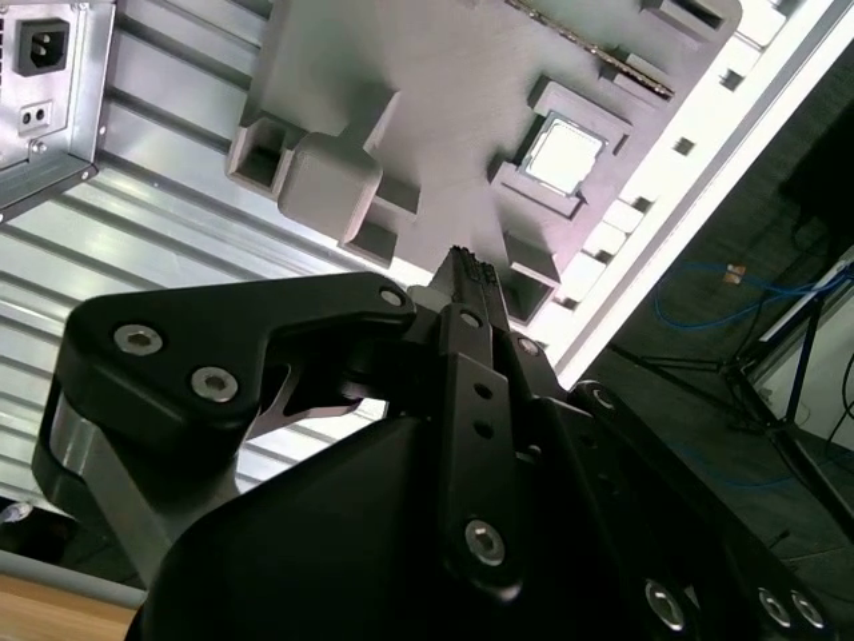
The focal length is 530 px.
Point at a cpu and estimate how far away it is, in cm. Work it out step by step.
Pixel: (561, 150)
Opposite edges: (546, 183), (579, 127)
Apparent size = √((579 − 546)² + (183 − 127)²) = 65 px
Physical size ≈ 3.4 cm
Distance = focal length × physical size ÷ apparent size = 530 × 3.4 ÷ 65 = 27.7 cm
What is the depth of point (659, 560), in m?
0.07
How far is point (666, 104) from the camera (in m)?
0.27
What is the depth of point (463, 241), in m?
0.34
